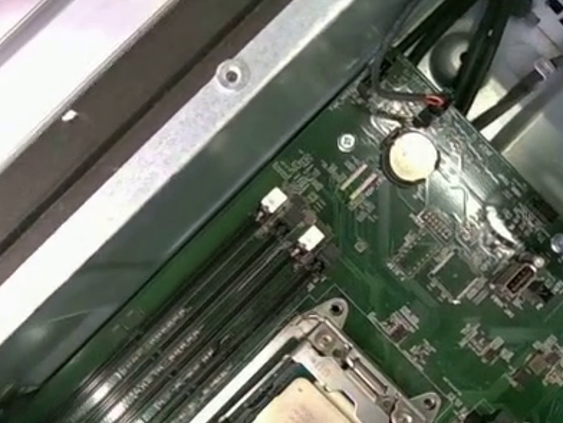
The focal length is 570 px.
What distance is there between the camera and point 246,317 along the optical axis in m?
0.232

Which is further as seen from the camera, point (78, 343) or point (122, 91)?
point (78, 343)

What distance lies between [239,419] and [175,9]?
0.179 meters

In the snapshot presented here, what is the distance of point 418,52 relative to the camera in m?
0.259

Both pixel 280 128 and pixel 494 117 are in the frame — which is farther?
pixel 494 117

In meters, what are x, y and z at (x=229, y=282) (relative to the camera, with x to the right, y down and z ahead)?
(-0.021, 0.029, 0.233)

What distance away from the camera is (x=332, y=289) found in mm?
236

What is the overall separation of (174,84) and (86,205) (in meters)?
0.023

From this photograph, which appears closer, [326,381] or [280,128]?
[280,128]

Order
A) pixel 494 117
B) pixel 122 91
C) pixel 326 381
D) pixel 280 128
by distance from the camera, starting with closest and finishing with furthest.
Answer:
pixel 122 91 < pixel 280 128 < pixel 326 381 < pixel 494 117

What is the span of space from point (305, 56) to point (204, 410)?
0.577 ft

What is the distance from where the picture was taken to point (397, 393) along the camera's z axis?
0.747ft

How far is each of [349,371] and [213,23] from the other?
17.1cm

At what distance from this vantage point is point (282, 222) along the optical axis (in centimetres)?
22.3

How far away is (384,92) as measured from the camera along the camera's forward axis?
0.230 m

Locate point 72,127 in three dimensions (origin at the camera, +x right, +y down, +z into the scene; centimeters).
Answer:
(-3.1, -1.3, 8.7)

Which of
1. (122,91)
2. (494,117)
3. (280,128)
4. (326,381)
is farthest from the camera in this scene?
(494,117)

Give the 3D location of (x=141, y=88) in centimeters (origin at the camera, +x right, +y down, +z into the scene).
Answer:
(-2.1, -1.8, 8.7)

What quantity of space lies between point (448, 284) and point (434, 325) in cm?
1.9

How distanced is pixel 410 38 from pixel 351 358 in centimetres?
14.4

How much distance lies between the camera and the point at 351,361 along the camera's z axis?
8.96 inches

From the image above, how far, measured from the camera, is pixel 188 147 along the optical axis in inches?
3.49

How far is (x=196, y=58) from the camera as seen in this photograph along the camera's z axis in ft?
0.291
